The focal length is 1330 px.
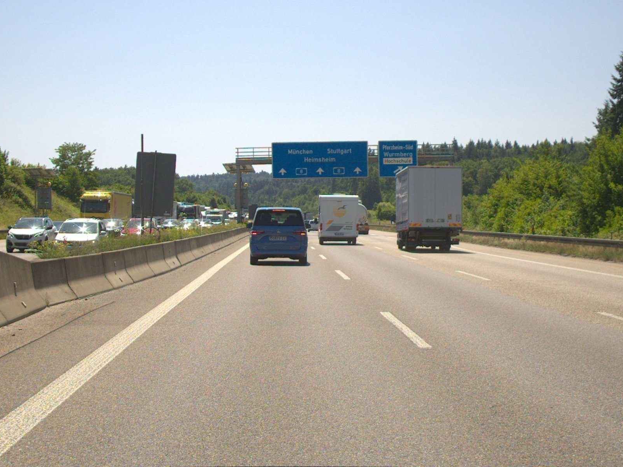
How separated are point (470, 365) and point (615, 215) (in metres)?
57.8

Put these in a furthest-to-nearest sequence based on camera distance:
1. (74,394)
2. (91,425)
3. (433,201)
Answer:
(433,201)
(74,394)
(91,425)

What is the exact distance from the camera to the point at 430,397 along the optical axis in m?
11.6

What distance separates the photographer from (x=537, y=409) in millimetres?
10808

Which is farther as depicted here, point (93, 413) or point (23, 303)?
point (23, 303)

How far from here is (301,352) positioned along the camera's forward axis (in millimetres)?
15320

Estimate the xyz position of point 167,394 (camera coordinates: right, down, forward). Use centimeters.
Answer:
(-127, 140, 1168)

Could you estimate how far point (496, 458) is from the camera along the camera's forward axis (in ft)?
28.4

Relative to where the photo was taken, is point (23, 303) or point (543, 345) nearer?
point (543, 345)

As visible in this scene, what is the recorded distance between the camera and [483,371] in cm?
1369

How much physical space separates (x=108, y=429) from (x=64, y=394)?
6.33 feet

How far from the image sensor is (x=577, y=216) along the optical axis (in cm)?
7998

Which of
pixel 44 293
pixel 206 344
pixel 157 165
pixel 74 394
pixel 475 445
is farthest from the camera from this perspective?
pixel 157 165

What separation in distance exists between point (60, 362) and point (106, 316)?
633cm

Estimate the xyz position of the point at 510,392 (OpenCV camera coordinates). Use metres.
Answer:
(1.78, 1.42, 11.97)

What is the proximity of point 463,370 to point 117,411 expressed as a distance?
4341mm

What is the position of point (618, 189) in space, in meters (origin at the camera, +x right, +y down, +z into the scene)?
(16.03, -2.28, 70.00)

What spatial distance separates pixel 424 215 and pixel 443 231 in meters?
1.19

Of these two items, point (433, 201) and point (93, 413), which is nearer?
point (93, 413)

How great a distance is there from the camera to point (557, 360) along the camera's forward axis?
14.7 m

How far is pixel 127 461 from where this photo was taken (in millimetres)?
8461

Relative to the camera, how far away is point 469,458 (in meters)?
8.65

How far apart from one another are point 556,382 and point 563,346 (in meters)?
3.75
